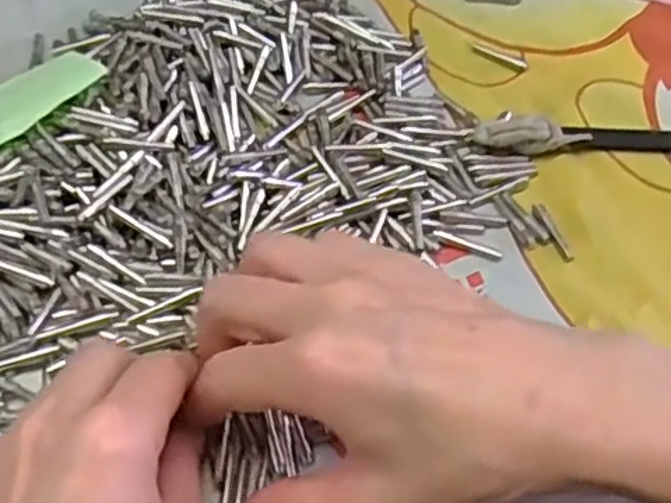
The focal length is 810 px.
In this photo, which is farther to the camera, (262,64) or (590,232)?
(262,64)

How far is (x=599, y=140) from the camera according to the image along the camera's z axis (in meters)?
0.361

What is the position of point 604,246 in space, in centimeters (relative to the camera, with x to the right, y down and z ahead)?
(10.9, -0.2, 32.5)

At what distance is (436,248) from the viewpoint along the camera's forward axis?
32.6 centimetres

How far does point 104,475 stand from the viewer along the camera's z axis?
0.208 m

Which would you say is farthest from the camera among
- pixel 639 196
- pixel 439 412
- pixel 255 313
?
pixel 639 196

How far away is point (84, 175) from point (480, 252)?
0.538ft

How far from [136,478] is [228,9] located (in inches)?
10.12

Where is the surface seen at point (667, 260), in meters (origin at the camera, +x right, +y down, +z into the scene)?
(0.133, 0.004, 0.320)

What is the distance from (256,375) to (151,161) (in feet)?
0.474

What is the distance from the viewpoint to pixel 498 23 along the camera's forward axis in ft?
1.356

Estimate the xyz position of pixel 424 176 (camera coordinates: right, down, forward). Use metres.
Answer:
(0.037, -0.031, 0.339)

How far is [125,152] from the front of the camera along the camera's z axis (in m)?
0.338

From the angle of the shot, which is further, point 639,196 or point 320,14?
point 320,14

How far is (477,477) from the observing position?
214 mm

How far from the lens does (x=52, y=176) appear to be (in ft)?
1.076

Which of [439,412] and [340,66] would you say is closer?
[439,412]

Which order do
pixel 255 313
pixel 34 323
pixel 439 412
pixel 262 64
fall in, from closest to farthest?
pixel 439 412, pixel 255 313, pixel 34 323, pixel 262 64

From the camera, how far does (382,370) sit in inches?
8.52

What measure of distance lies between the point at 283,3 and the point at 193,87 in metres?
0.072

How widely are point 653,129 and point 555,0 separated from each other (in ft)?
0.323

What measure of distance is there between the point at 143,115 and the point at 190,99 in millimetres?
23

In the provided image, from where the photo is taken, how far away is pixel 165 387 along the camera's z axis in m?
0.232
